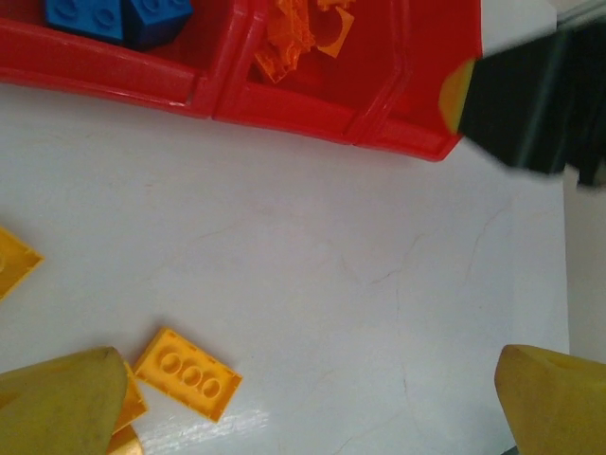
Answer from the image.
### What is the depth value of the bare tabletop seen at (379, 237)?
[A] 78 cm
[B] 115 cm
[C] 52 cm
[D] 35 cm
[D] 35 cm

### Which is at a greater distance from the camera, the spot at pixel (355, 220) or the spot at pixel (221, 440)?
[A] the spot at pixel (355, 220)
[B] the spot at pixel (221, 440)
[A] the spot at pixel (355, 220)

### Depth estimate for the spot at pixel (49, 247), please.
[A] 33 cm
[B] 12 cm
[C] 20 cm
[C] 20 cm

### Does the camera see the spot at pixel (557, 167) from a shorter distance than the spot at pixel (263, 213)?
[A] No
[B] Yes
[B] Yes

